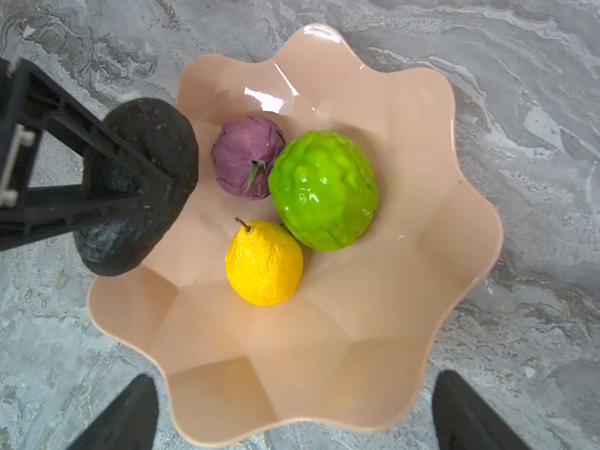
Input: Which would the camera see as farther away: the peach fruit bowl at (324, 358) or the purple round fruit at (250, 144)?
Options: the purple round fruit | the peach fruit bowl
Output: the purple round fruit
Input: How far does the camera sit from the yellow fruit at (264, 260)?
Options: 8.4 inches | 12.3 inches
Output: 8.4 inches
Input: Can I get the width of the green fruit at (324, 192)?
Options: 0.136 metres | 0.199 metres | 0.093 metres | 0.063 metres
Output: 0.063 metres
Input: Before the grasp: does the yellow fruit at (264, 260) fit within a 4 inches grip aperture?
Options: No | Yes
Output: Yes
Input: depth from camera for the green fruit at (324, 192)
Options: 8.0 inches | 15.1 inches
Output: 8.0 inches
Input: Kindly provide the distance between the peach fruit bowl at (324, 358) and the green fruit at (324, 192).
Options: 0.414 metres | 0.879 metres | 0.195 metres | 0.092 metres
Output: 0.092 metres
